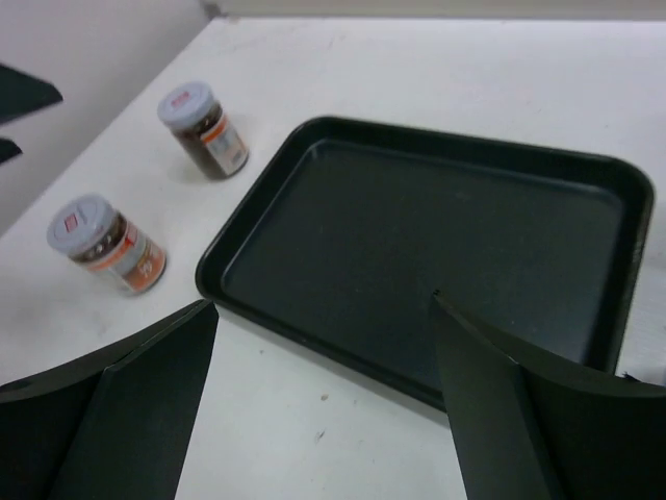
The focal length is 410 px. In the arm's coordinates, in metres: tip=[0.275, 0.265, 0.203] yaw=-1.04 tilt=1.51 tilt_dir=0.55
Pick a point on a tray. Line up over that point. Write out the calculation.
Tray: at (364, 218)
Going straight down, the gripper lands at: (402, 426)
Gap right in the picture ~ -0.015 m
Gap up in the picture ~ 0.190 m
Picture right, in the arm's axes = (cos(yaw), sin(yaw)) = (cos(-1.04), sin(-1.04)) = (0.506, -0.862)
Picture up, in the arm's axes = (-sin(yaw), cos(yaw)) = (0.862, 0.506)
Move = gap right * picture right + gap up * picture up = -0.015 * (0.506, -0.862) + 0.190 * (0.862, 0.506) = (0.156, 0.109) m
Target = tip + move = (0.275, 0.265) + (0.156, 0.109) = (0.431, 0.374) m
Length of the move = sqrt(0.156**2 + 0.109**2) = 0.190 m
Lined up to begin with (within 0.02 m)? 0.190 >= 0.02, so no
